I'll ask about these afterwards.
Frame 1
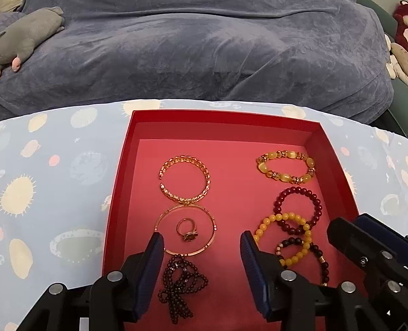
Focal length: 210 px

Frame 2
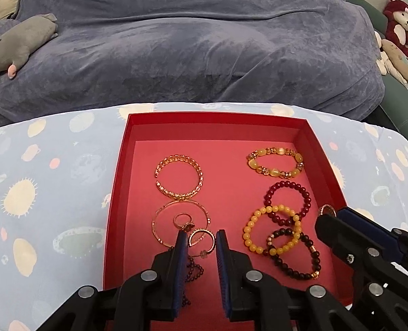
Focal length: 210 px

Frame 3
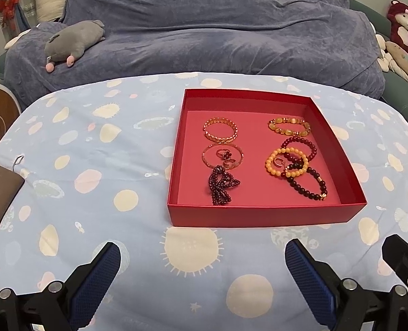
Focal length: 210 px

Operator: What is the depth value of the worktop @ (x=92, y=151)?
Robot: 32.3 centimetres
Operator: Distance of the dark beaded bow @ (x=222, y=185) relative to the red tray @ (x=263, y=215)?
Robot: 7.2 centimetres
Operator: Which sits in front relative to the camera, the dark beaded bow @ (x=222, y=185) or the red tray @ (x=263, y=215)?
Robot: the red tray
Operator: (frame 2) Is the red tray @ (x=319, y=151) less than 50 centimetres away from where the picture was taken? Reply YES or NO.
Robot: YES
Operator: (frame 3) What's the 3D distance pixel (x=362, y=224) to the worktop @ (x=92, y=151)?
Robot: 44.6 centimetres
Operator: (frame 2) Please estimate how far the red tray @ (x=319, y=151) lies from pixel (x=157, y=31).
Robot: 73.4 centimetres
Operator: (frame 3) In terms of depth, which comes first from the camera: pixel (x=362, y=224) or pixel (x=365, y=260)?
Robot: pixel (x=365, y=260)
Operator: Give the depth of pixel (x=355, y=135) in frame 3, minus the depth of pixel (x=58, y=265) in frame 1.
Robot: 20.7 centimetres
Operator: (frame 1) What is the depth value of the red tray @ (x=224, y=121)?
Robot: 24.8 centimetres
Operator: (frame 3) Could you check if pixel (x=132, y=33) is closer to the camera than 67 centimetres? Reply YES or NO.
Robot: NO
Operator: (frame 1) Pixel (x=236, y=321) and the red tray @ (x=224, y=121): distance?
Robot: 21.8 centimetres
